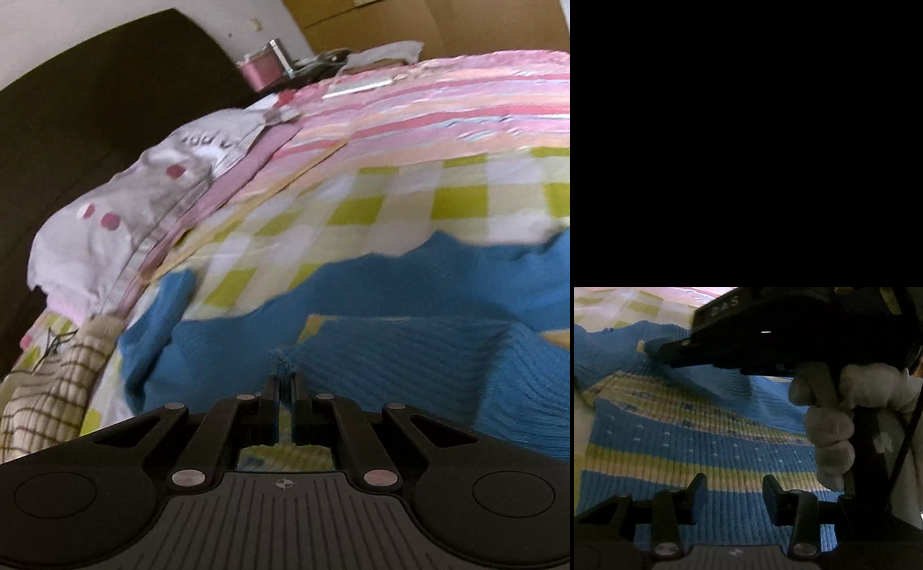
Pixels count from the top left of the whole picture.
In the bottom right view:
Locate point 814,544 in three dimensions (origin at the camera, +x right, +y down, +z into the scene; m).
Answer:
(0.020, 0.035, 0.063)

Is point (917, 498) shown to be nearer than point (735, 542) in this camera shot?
Yes

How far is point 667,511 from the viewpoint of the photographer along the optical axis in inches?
3.14

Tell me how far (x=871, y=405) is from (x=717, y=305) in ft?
0.327

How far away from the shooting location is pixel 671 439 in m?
0.194

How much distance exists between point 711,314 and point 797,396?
71mm

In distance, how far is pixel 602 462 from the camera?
0.151 m

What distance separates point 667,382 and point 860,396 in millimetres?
194

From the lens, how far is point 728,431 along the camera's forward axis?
9.35 inches

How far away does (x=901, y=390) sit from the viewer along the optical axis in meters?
0.105

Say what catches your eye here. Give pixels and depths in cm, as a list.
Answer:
- sleeve (727,389): 25.5 cm
- small blue knitted sweater (682,433): 20.5 cm

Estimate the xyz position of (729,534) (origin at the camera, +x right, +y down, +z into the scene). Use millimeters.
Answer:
(-14, 80, 164)

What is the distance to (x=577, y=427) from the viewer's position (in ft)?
0.520

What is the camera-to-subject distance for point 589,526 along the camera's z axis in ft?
0.197

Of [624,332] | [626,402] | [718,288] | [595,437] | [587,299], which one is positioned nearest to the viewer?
[595,437]

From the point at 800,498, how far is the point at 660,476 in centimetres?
11.6

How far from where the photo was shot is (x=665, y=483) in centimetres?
16.8

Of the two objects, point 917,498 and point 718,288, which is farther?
point 718,288
